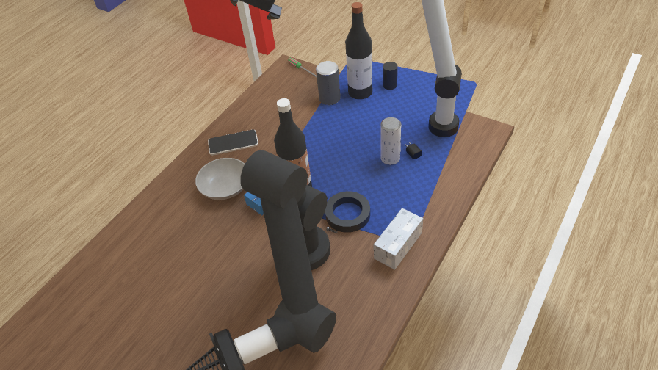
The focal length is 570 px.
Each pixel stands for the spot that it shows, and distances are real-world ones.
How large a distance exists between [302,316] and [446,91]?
721 millimetres

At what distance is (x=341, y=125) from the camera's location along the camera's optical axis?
1669mm

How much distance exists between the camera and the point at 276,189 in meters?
1.065

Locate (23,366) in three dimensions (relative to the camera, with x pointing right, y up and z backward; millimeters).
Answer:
(-668, -397, -1235)

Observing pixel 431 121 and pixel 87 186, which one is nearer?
pixel 431 121

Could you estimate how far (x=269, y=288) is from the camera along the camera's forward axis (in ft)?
4.328

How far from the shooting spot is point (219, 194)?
1520 millimetres

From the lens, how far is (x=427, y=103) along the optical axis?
5.603 feet

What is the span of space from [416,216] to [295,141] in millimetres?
341

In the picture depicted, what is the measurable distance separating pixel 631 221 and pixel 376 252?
1489mm

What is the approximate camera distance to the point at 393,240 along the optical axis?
1311mm

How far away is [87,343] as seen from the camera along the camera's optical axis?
1.260 meters

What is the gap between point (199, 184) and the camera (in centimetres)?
152.0

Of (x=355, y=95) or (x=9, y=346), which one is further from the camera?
(x=355, y=95)

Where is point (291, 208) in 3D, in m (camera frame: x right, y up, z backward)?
(-0.072, -0.045, -1.103)

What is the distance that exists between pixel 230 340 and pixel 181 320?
8.53 inches

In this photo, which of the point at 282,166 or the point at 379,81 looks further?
the point at 379,81
